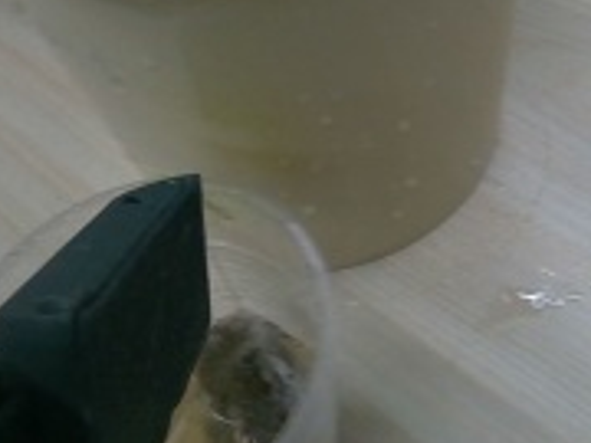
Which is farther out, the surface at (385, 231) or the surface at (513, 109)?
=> The surface at (513, 109)
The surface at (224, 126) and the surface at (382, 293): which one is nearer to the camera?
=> The surface at (224, 126)
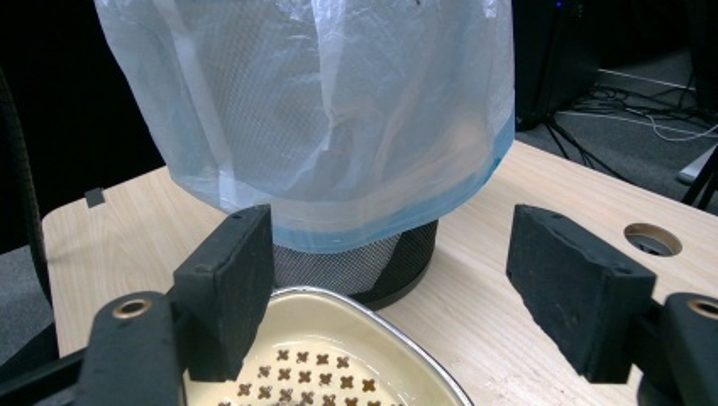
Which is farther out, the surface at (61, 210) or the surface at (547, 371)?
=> The surface at (61, 210)
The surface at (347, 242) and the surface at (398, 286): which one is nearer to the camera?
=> The surface at (347, 242)
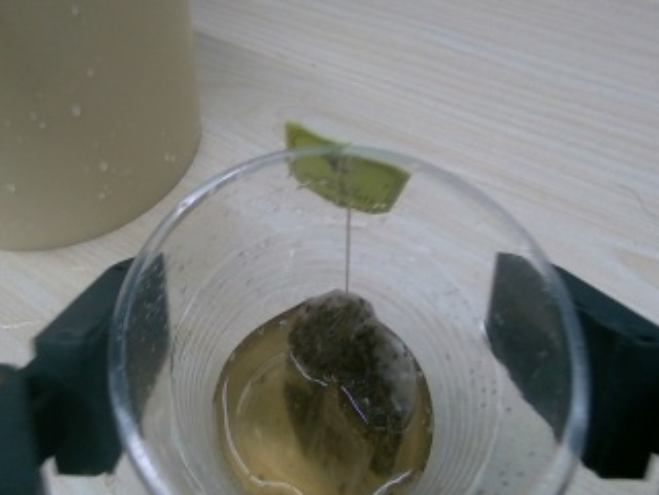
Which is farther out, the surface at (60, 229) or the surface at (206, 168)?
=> The surface at (206, 168)
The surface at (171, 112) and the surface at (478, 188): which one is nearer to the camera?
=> The surface at (171, 112)
